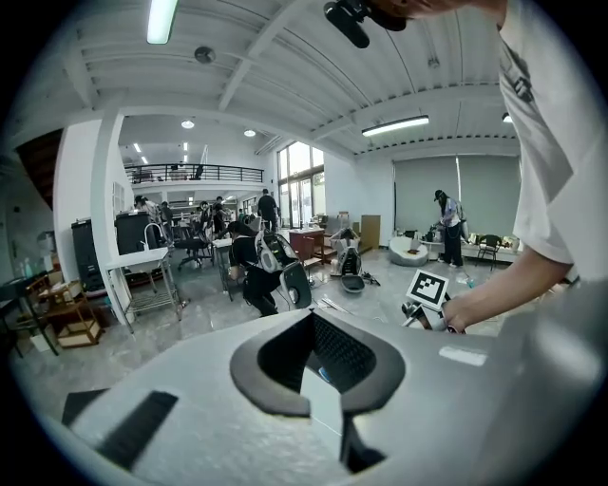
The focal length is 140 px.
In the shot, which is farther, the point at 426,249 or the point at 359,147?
the point at 359,147

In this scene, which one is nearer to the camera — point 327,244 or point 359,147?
point 327,244

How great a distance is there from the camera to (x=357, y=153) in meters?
3.945

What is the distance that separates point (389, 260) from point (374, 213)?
1.702 metres

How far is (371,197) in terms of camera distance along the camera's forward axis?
4.100m

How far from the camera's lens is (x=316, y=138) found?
2674 millimetres

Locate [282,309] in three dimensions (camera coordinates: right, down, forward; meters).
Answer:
(-0.309, 0.840, 1.618)

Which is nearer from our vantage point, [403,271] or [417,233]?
[403,271]

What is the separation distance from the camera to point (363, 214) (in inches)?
171.93

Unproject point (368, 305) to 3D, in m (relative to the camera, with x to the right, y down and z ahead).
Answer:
(0.730, 0.794, 1.597)

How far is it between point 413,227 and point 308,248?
10.681 ft

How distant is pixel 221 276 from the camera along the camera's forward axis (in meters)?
1.881

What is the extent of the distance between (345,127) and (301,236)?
7.317 ft

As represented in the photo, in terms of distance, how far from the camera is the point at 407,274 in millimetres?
2282

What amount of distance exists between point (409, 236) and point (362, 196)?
6.113 feet

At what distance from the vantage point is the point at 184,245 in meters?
2.067

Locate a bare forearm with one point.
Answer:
[532, 280]

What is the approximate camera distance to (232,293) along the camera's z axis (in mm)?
1845
